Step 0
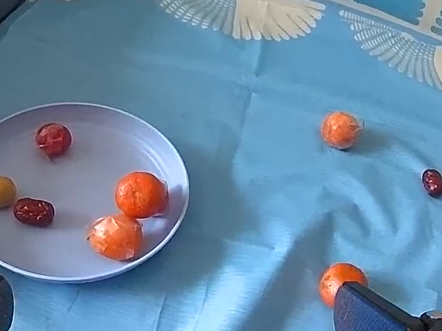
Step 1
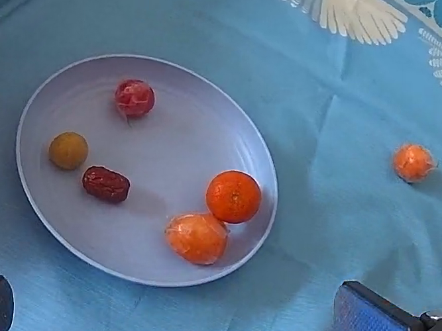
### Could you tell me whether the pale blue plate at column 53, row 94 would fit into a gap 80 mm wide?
No

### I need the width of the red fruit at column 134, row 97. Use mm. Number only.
31

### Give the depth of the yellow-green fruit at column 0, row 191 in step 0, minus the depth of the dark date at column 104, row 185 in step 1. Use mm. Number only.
54

